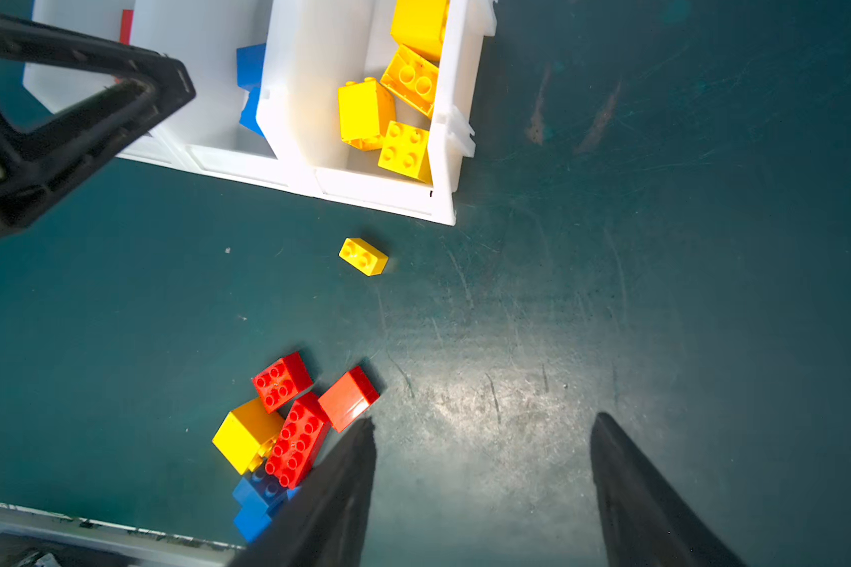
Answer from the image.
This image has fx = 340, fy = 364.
In a sideways sweep starting at the far left edge of the camera view, does the gripper line up with the red neighbour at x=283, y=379 before or after its current spot?
Answer: before
If someone said the red neighbour is to the right of the square yellow brick at x=420, y=14 in this photo, would they be wrong?
Answer: yes
If y counts upward from the bottom of the image, does min(y of the red neighbour, y of the square yellow brick at x=420, y=14) equal the y of the red neighbour?
Answer: yes
A horizontal line sweeps down the photo from the top edge. Which of the square yellow brick at x=420, y=14 or the red neighbour does it touch first?
Answer: the square yellow brick
